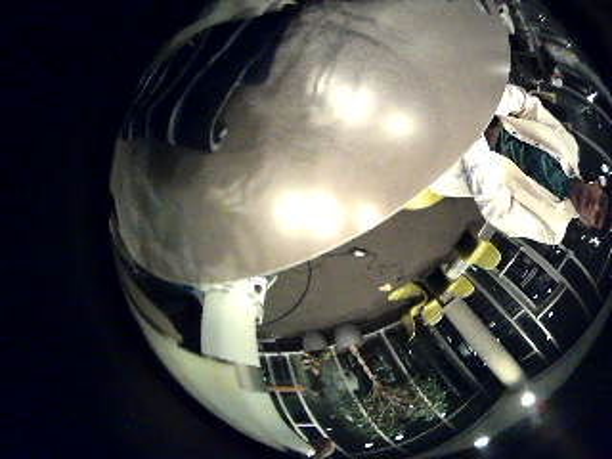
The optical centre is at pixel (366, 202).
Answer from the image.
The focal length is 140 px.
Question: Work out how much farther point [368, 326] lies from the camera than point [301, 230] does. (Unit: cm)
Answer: 249.7

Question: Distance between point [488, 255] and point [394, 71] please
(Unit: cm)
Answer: 299.6

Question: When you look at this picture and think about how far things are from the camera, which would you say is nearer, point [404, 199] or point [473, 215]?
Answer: point [404, 199]

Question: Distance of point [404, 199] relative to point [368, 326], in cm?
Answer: 372.8

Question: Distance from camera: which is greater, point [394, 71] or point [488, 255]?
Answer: point [488, 255]

